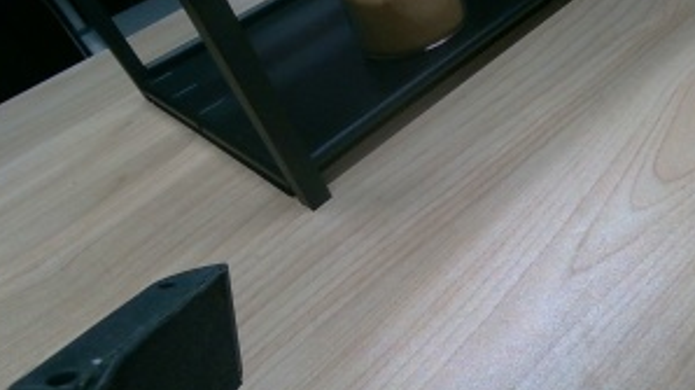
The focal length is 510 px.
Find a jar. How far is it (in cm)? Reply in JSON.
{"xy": [404, 5], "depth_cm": 21.8}
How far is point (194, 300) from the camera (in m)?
0.078
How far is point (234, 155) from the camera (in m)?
0.222
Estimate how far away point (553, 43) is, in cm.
22.9
